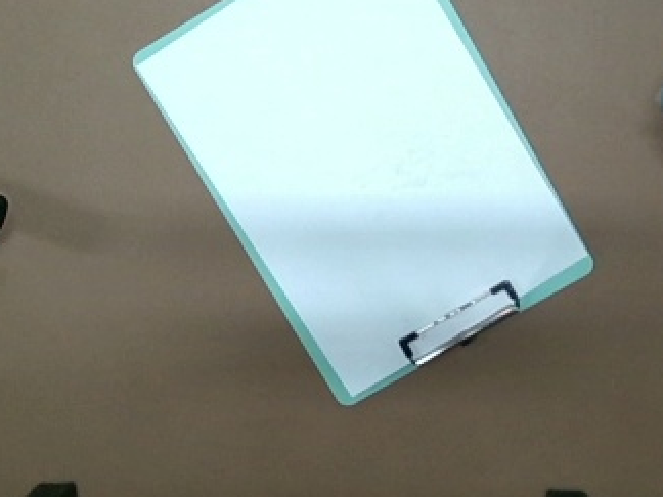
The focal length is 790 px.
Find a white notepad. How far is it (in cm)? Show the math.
Location: (332, 103)
Edge pixels: (234, 228), (493, 84)
Span in the image = √((493 - 234)² + (228 - 84)²) = 296 px
True span ≈ 21.9 cm
Distance from the camera = focal length × true span / span in the image = 790 × 21.9 / 296 = 58.4 cm
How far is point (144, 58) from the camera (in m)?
0.577
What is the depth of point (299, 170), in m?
0.587
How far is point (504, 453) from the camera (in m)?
0.617
